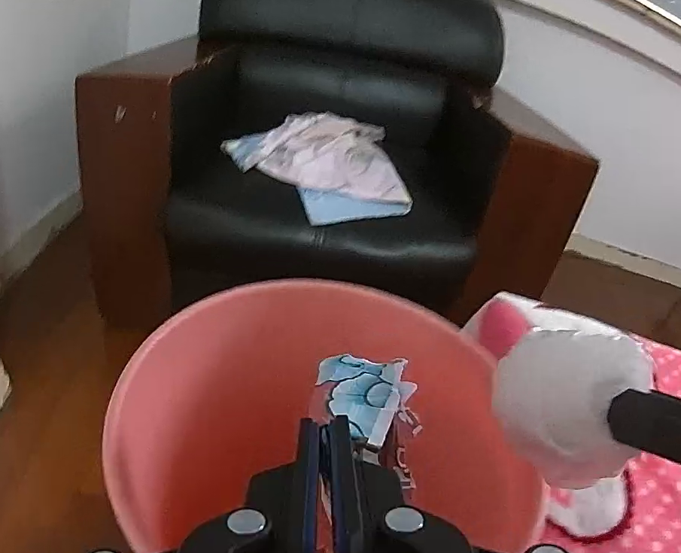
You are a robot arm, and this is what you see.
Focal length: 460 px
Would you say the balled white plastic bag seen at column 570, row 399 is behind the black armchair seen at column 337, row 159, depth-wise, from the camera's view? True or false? false
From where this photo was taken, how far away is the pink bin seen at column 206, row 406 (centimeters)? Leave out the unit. 27.2
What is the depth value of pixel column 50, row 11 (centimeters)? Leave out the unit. 86.6
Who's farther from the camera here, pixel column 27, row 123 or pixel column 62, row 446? pixel column 27, row 123
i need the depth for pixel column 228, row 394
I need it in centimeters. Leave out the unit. 28.5
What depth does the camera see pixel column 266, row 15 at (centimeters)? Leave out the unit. 104.2
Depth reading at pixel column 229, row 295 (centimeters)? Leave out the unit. 27.0
